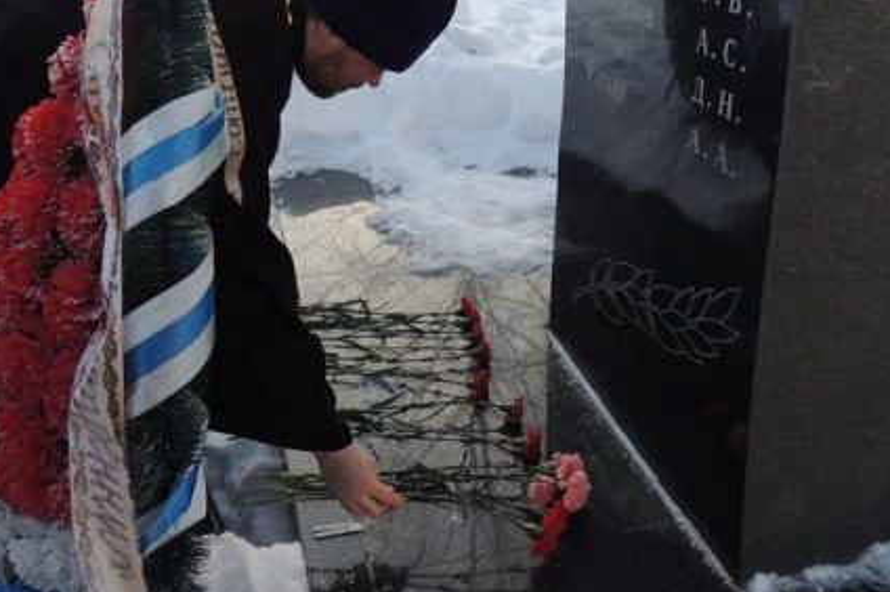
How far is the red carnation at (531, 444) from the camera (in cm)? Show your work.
Edge pixels: (535, 427), (531, 465)
Real size ≈ 9.7 cm
Size in pixels = √((535 - 531)² + (465 - 427)²) = 38 px
Focal length ≈ 1080 px
Depth = focal length × real size / size in pixels = 1080 × 9.7 / 38 = 275.7 cm
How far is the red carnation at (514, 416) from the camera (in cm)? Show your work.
Edge pixels: (517, 396), (514, 435)
Real size ≈ 10.8 cm
Size in pixels = √((517 - 514)² + (435 - 396)²) = 39 px
Depth = focal length × real size / size in pixels = 1080 × 10.8 / 39 = 299.1 cm
